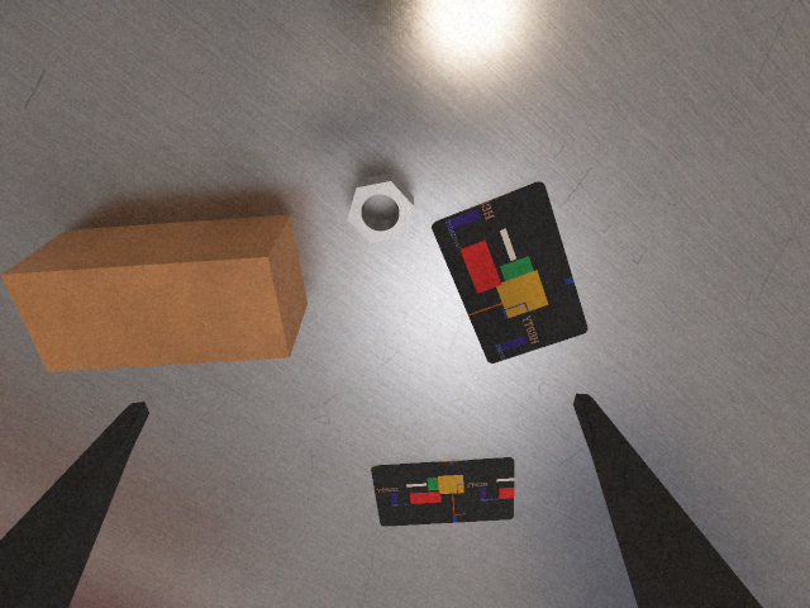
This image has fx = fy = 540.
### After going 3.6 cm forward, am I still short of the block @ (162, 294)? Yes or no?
Yes.

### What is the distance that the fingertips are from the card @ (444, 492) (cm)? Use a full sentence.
The separation between the fingertips and the card @ (444, 492) measures 22.3 cm.

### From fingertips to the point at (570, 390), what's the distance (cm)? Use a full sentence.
The point at (570, 390) sits 19.3 cm from the gripper's fingertips.

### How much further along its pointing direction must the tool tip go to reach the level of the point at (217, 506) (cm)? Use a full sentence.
The remaining forward travel before the fingers are even with the point at (217, 506) is 10.9 cm.

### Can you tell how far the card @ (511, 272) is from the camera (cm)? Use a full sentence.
The card @ (511, 272) is at a depth of 26.2 cm.

